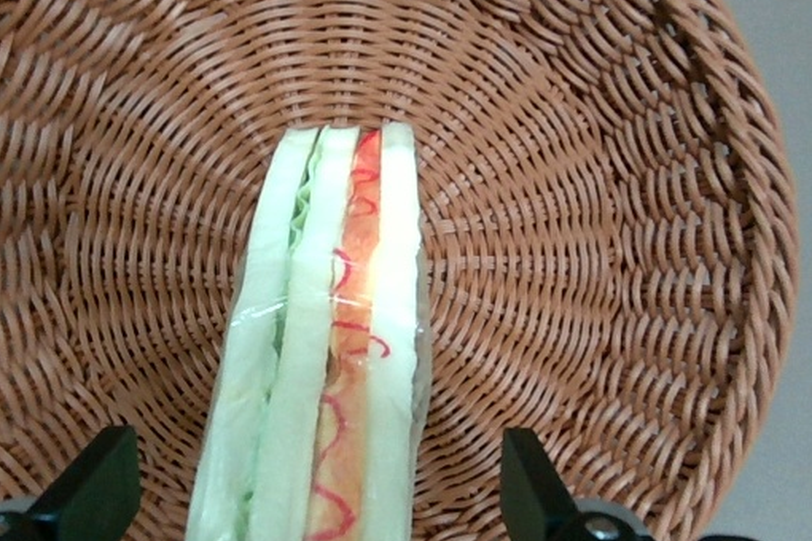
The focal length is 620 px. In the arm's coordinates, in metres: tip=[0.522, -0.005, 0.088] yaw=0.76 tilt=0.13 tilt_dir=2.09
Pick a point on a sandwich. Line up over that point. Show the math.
Sandwich: pixel (327, 390)
Where the gripper would land: (324, 436)
Error right in the picture ≈ 0.001 m
Error up in the picture ≈ 0.016 m
Picture right, in the arm's axes = (cos(yaw), sin(yaw)) = (cos(0.76), sin(0.76)) = (0.725, 0.689)
Picture up, in the arm's axes = (-sin(yaw), cos(yaw)) = (-0.689, 0.725)
Move = error right * picture right + error up * picture up = 0.001 * (0.725, 0.689) + 0.016 * (-0.689, 0.725) = (-0.010, 0.012) m
Target = tip + move = (0.522, -0.005) + (-0.010, 0.012) = (0.512, 0.007) m
Length of the move = sqrt((-0.010)^2 + 0.012^2) = 0.016 m
Lined up before moving (within 0.02 m)? 0.016 < 0.02, so yes
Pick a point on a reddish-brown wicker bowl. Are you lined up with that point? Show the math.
Reddish-brown wicker bowl: pixel (621, 167)
Where the gripper would land: (324, 436)
Error right in the picture ≈ 0.113 m
Error up in the picture ≈ 0.075 m
Picture right, in the arm's axes = (cos(yaw), sin(yaw)) = (cos(0.76), sin(0.76)) = (0.725, 0.689)
Picture up, in the arm's axes = (-sin(yaw), cos(yaw)) = (-0.689, 0.725)
Move = error right * picture right + error up * picture up = 0.113 * (0.725, 0.689) + 0.075 * (-0.689, 0.725) = (0.030, 0.132) m
Target = tip + move = (0.522, -0.005) + (0.030, 0.132) = (0.552, 0.127) m
Length of the move = sqrt(0.030^2 + 0.132^2) = 0.135 m
Lined up (within 0.02 m)? 0.135 >= 0.02, so no
